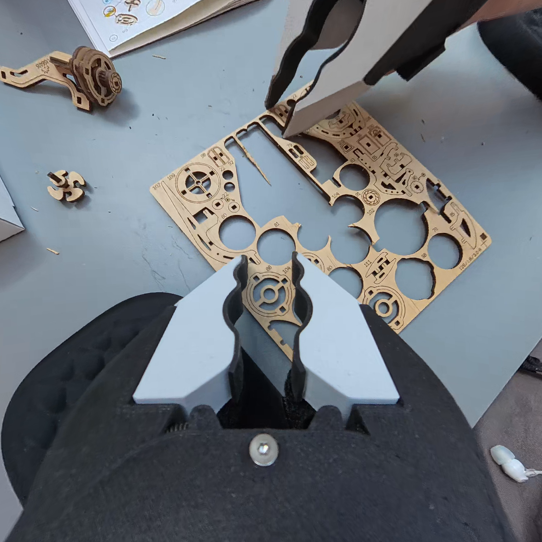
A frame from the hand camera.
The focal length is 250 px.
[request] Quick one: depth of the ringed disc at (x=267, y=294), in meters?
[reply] 0.163 meters
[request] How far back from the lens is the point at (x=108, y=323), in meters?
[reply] 0.137 meters
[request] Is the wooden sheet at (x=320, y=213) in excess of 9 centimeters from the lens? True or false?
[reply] true
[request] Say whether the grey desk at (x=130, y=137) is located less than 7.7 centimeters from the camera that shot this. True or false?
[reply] false
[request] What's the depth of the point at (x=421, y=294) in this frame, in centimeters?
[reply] 16.9 centimeters
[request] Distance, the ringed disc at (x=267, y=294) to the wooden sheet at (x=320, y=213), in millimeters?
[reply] 70 millimeters
